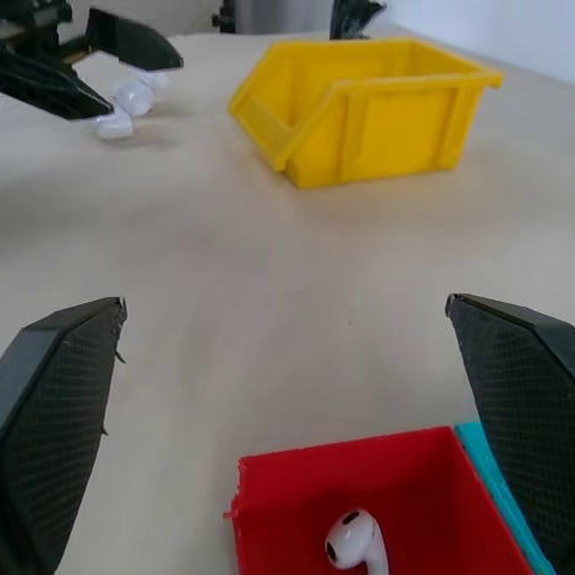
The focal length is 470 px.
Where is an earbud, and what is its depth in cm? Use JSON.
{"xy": [356, 542], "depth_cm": 13.9}
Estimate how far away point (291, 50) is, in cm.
39.5
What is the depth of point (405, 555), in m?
0.148
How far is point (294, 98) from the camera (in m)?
0.420
